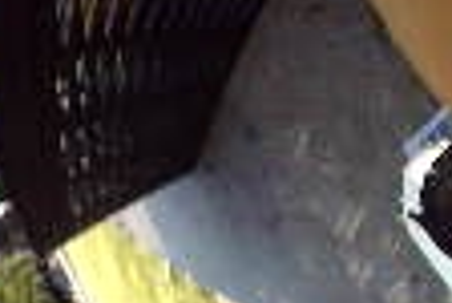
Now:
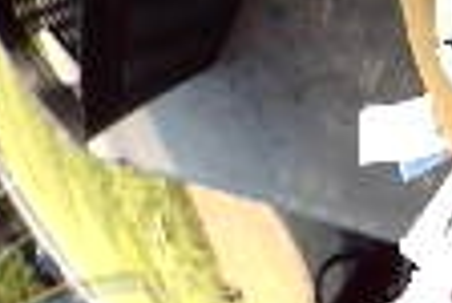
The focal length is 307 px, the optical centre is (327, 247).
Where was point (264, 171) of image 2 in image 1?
[242, 285]
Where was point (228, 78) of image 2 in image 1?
[205, 187]
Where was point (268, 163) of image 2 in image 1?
[245, 280]
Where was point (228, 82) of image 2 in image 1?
[205, 191]
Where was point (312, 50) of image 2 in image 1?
[287, 183]
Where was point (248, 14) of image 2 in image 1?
[223, 128]
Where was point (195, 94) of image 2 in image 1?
[180, 197]
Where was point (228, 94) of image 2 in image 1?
[205, 203]
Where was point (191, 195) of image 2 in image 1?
hidden
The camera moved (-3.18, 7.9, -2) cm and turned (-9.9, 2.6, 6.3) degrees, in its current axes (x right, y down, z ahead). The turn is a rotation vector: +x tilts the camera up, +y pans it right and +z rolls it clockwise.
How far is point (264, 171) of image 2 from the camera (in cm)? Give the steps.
In image 1: (242, 285)
Lens distortion: small
Without the rotation = (242, 285) rotated by (9.9, -2.6, -6.3) degrees = (229, 242)
Parallax in y = 242 − 171 = 71 px
Pixels from centre = 242 − 247 = -5 px
Depth = (focal length × move down − pixels from centre × move ahead) ÷ parallax = (307 × 7.9 − (-5) × (-2)) ÷ 71 = (2425.3 − 10) ÷ 71 = 2415.3 ÷ 71 = 34.0 cm
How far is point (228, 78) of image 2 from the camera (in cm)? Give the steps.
In image 1: (205, 187)
Lens distortion: too large to triangulate
Depth ≈ 26.7 cm
